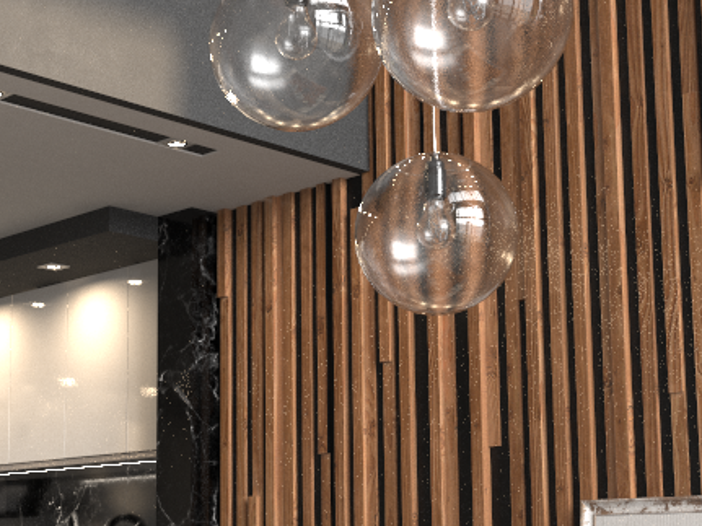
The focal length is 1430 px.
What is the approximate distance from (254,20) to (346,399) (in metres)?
3.25

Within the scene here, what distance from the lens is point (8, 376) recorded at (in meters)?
6.54

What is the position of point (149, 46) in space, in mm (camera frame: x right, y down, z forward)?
(-624, -666, 4411)

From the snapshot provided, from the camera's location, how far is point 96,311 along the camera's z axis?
616 cm

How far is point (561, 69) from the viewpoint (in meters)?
4.66

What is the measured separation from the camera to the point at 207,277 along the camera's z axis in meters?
5.53

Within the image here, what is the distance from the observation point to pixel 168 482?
17.7ft

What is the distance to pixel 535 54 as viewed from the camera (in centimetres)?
171

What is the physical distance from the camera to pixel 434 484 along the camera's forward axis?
4687 millimetres

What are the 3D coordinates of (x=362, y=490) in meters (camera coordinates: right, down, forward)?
(0.04, 0.78, 4.89)

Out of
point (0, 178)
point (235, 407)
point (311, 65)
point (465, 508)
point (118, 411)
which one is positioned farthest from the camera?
point (118, 411)

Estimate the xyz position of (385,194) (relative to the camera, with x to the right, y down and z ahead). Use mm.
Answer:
(46, -96, 2073)

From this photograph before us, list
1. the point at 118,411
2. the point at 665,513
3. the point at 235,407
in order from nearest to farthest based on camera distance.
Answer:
the point at 665,513
the point at 235,407
the point at 118,411

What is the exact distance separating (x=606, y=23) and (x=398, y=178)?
2630mm

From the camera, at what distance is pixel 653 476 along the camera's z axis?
4200mm

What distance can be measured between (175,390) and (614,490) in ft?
6.10

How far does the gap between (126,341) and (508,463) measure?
2.07 m

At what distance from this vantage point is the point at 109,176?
5.09 m

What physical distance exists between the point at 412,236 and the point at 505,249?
0.14 meters

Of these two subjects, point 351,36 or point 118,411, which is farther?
point 118,411

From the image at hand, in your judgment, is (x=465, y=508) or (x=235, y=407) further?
(x=235, y=407)

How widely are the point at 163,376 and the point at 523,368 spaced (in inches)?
61.7

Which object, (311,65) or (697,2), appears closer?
(311,65)
